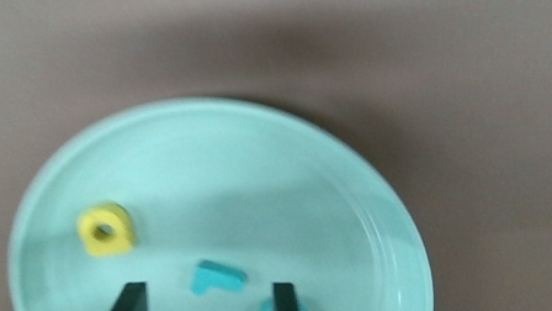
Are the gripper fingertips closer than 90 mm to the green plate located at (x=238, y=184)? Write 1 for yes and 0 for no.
1
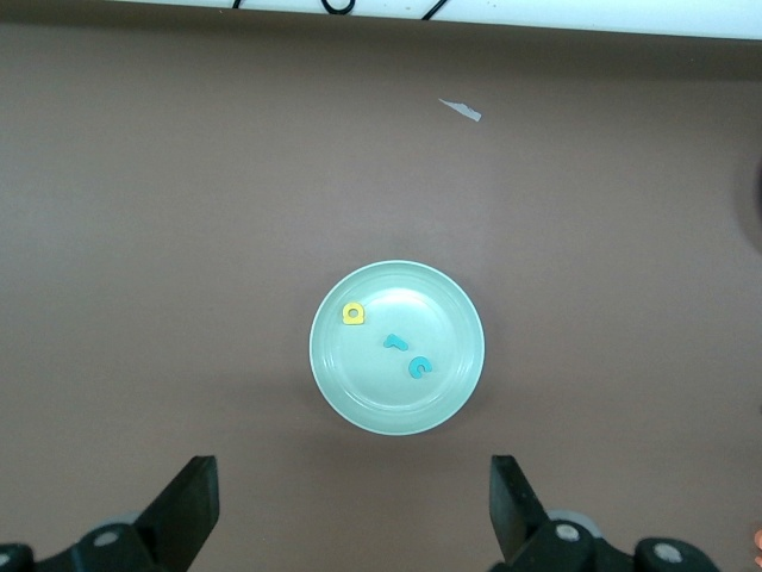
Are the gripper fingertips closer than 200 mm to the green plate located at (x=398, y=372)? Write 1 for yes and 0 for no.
0
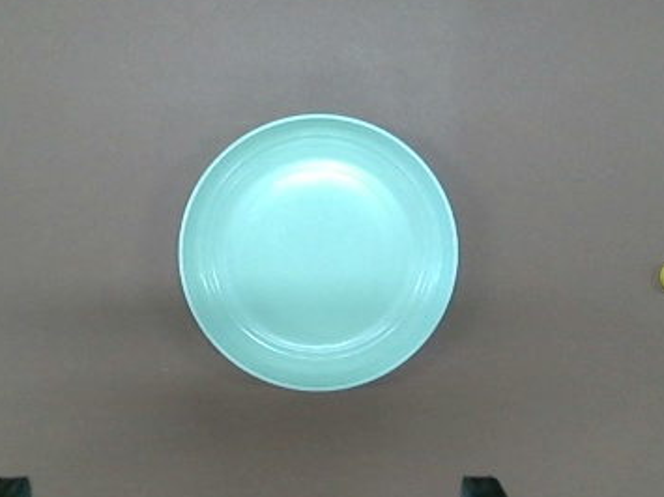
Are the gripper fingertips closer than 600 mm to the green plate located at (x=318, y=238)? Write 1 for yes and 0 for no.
1
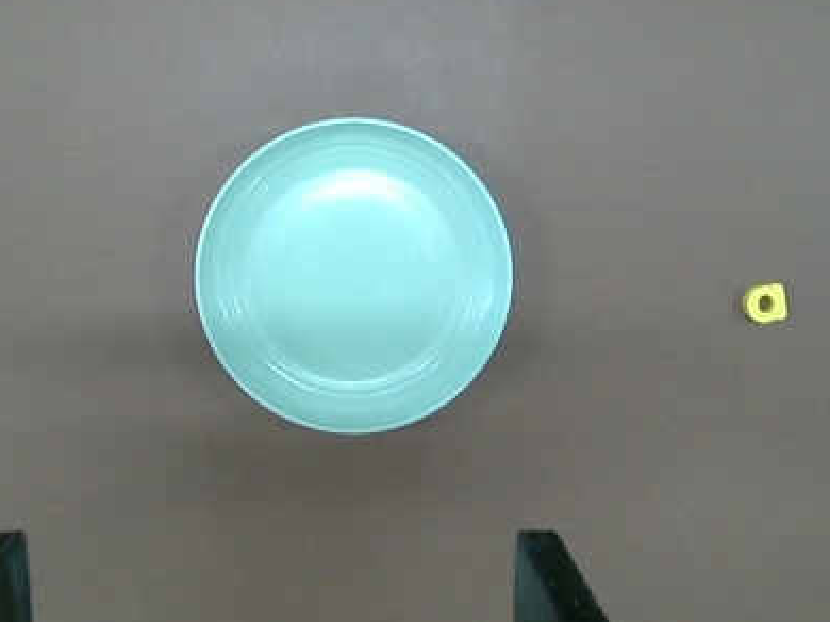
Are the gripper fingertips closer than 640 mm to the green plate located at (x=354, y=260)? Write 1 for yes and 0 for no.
1
